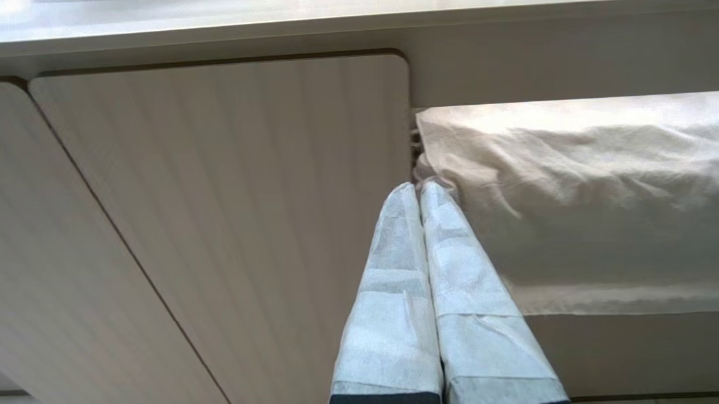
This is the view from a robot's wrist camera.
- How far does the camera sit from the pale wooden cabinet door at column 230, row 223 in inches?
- 24.7 in
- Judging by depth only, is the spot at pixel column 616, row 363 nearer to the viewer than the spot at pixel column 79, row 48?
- No
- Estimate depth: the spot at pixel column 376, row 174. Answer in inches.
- 22.2 in
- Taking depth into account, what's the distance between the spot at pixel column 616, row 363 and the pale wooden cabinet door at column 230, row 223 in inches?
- 32.0 in
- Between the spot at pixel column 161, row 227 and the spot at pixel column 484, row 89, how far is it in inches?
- 18.3 in
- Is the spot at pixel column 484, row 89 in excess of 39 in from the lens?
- No
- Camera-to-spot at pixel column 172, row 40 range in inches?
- 18.3 in
